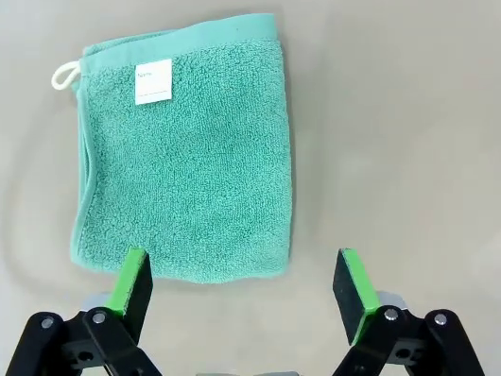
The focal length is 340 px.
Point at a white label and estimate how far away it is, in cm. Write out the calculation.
Position in the image: (153, 81)
Endpoints: (153, 62), (153, 102)
Size in the image = 102 - 62 = 40 px
Real size ≈ 3.1 cm
Distance = focal length · real size / size in the image = 340 · 3.1 / 40 = 26.4 cm
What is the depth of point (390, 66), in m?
0.226
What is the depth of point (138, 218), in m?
0.267
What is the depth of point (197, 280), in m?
0.259
